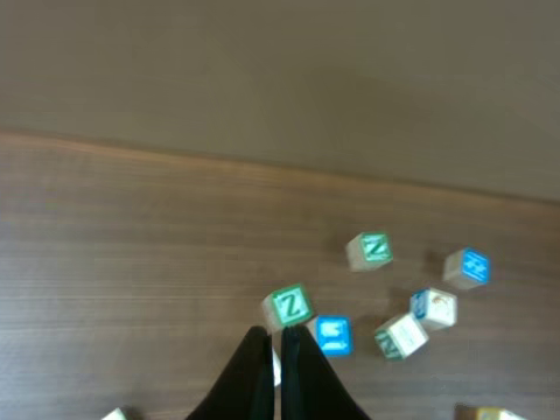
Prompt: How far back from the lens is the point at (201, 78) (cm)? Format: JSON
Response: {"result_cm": 30.0}

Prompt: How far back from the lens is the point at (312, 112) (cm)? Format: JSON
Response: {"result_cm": 34.0}

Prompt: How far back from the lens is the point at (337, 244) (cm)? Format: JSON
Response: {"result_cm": 39.7}

